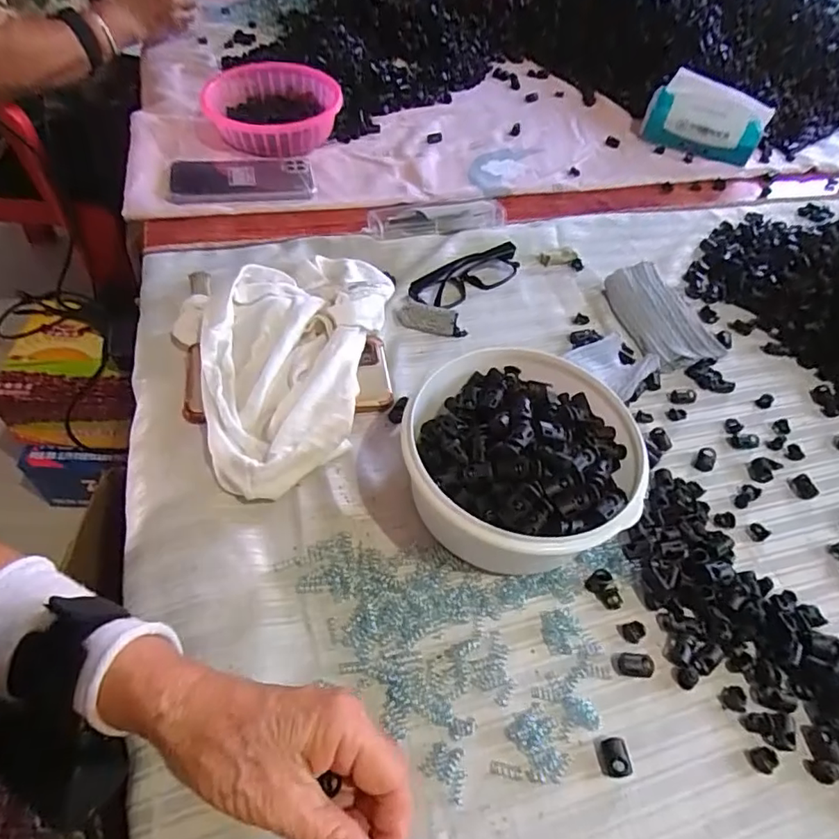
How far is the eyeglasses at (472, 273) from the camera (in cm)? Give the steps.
Edge pixels: (409, 297), (516, 246)
Physical size: about 12.3 cm
Size in pixels = sqrt((516 - 409)^2 + (297 - 246)^2) = 119 px
Focal length: about 550 px
Depth = focal length * physical size / size in pixels = 550 * 12.3 / 119 = 56.8 cm
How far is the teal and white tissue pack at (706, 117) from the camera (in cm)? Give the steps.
Edge pixels: (650, 99), (758, 143)
Physical size: about 17.6 cm
Size in pixels = sqrt((758 - 650)^2 + (143 - 99)^2) = 117 px
Depth = focal length * physical size / size in pixels = 550 * 17.6 / 117 = 82.7 cm
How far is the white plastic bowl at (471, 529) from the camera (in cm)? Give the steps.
Edge pixels: (404, 461), (649, 461)
Physical size: about 17.4 cm
Size in pixels = 649 - 404 = 245 px
Depth = focal length * physical size / size in pixels = 550 * 17.4 / 245 = 39.1 cm
